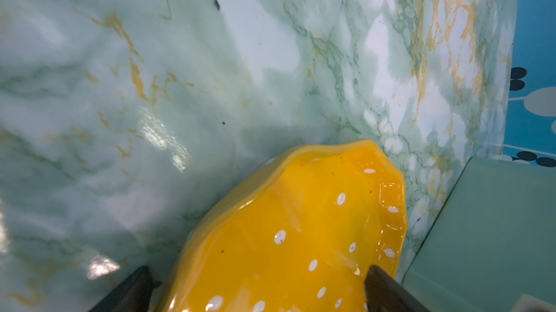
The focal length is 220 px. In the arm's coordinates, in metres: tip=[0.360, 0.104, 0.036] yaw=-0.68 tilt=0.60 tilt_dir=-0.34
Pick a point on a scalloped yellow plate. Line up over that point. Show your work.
Scalloped yellow plate: at (264, 296)
Going straight down, the gripper lands at: (236, 252)
Error right in the picture ≈ 0.016 m
Error up in the picture ≈ -0.034 m
Picture right, in the arm's axes = (cos(yaw), sin(yaw)) = (cos(-0.68), sin(-0.68)) = (0.778, -0.629)
Picture up, in the arm's axes = (-sin(yaw), cos(yaw)) = (0.629, 0.778)
Move = error right × picture right + error up × picture up = 0.016 × (0.778, -0.629) + (-0.034) × (0.629, 0.778) = (-0.009, -0.037) m
Goal = tip + move = (0.360, 0.104) + (-0.009, -0.037) = (0.351, 0.067) m
Distance to move = √((-0.009)² + (-0.037)²) = 0.038 m
Lined up before the move (within 0.02 m)? 0.038 ≥ 0.02, so no
